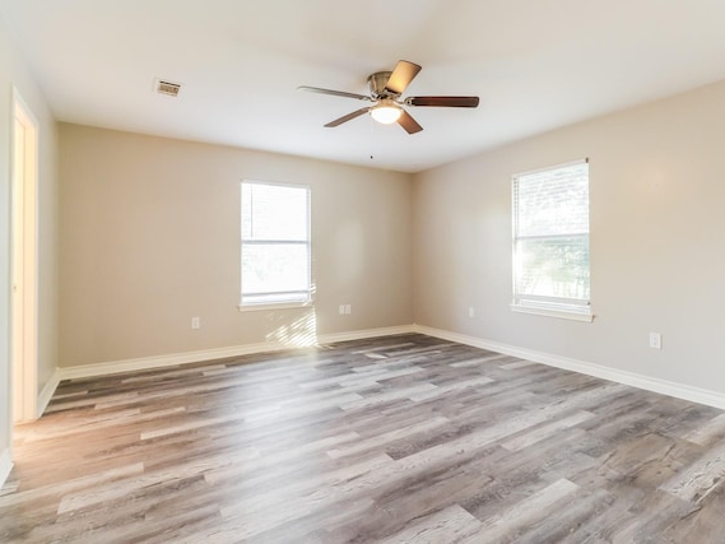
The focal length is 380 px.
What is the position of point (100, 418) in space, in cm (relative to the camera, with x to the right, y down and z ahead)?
(-191, 107, 281)

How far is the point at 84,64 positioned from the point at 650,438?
4.53m

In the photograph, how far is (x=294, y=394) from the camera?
325 centimetres

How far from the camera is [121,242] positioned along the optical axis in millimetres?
4037

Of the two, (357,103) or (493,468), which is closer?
(493,468)

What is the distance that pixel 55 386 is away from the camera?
3.50 metres

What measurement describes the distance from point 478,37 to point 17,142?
10.5 feet

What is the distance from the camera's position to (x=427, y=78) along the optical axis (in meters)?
2.82

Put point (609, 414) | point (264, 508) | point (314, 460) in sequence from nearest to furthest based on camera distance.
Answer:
point (264, 508)
point (314, 460)
point (609, 414)

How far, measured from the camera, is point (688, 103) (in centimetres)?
300

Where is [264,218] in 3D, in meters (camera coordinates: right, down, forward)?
(-1.23, -0.68, 4.83)

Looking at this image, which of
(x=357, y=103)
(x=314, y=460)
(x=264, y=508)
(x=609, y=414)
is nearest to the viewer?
(x=264, y=508)

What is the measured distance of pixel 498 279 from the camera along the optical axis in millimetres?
4612

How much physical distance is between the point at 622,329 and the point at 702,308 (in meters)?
0.63

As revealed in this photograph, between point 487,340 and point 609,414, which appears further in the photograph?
point 487,340

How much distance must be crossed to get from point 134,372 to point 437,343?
140 inches

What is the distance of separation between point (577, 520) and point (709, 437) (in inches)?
57.9

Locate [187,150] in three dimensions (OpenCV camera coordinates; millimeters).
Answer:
(-1964, -1365, 4331)

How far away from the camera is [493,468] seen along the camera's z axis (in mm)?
2066

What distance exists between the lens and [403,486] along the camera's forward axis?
192 cm

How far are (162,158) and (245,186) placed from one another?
0.91 meters

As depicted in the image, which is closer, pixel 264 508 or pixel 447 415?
pixel 264 508

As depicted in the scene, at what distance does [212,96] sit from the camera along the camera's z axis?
10.4ft
